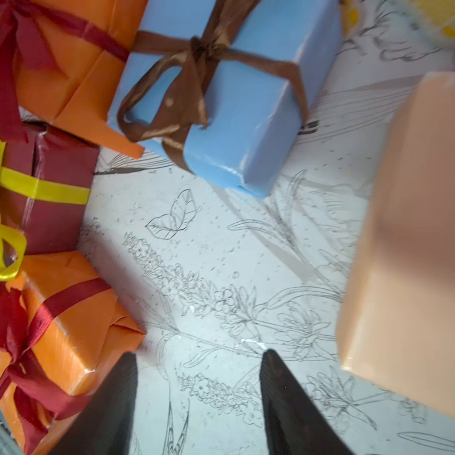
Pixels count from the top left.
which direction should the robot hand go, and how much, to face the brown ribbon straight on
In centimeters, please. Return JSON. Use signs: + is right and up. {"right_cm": -0.2, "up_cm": 10.1}
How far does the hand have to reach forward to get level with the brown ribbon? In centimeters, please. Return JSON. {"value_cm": 13.9}
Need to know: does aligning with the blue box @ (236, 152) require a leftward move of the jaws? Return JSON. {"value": false}
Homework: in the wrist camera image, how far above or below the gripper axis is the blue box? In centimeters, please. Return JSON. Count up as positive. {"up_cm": 4.7}
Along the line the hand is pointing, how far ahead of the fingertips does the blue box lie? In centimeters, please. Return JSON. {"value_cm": 10.8}
